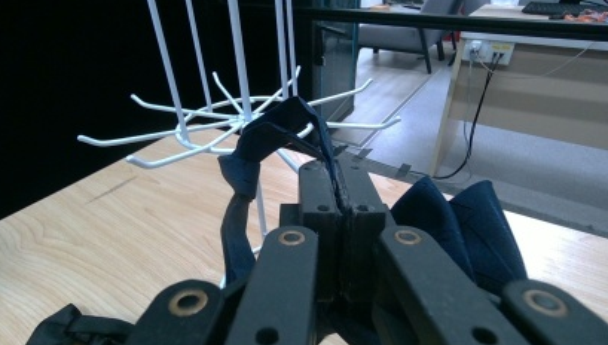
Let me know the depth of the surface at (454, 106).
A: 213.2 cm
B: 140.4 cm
B
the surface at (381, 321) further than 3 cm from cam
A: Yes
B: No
A
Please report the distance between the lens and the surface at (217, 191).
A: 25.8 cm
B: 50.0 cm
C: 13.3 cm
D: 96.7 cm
B
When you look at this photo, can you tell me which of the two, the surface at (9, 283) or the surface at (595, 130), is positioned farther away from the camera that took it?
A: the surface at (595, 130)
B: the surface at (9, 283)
A
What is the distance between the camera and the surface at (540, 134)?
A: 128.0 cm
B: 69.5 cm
A
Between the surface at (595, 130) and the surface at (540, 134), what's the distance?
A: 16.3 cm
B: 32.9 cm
A
